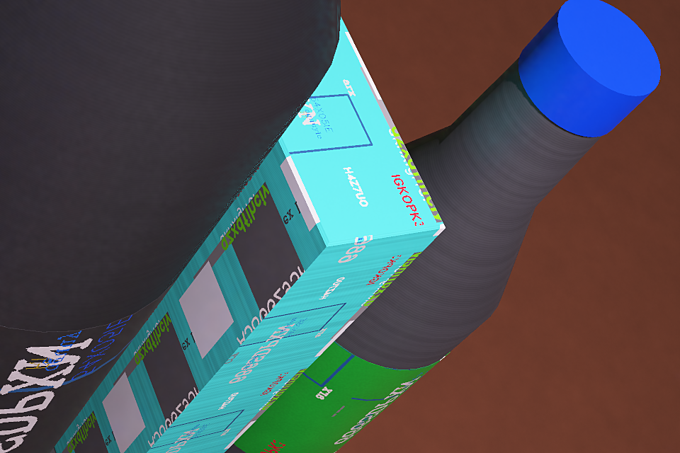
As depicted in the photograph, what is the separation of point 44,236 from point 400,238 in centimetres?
9.3

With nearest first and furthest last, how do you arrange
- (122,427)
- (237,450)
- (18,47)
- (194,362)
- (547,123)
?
(18,47)
(547,123)
(194,362)
(122,427)
(237,450)

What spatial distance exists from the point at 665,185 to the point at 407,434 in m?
0.790

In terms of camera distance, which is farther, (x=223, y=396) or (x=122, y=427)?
(x=122, y=427)

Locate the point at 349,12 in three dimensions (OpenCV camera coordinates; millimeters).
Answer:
(15, -343, 2060)

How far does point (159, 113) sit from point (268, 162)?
0.086 m

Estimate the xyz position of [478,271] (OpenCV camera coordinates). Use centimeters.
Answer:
(3.8, 1.2, 35.0)

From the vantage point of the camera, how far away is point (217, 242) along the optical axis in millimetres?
335

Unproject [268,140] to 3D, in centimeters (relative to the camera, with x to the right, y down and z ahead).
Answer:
(-1.4, -1.7, 25.3)

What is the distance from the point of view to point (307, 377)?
38.8cm

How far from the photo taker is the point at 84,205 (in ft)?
0.803

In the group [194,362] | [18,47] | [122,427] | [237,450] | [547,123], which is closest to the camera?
[18,47]

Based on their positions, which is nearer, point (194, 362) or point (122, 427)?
point (194, 362)

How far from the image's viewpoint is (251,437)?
0.420 metres

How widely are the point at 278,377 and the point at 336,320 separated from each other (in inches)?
1.36

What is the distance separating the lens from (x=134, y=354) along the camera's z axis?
0.382 metres

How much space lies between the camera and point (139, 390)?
38.2 centimetres

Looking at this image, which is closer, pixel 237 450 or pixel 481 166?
pixel 481 166

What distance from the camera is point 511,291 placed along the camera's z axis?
189.2 cm

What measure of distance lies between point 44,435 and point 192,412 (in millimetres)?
42

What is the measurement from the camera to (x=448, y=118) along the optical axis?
6.673ft

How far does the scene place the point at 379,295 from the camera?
13.96 inches

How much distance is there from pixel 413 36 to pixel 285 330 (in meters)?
1.802
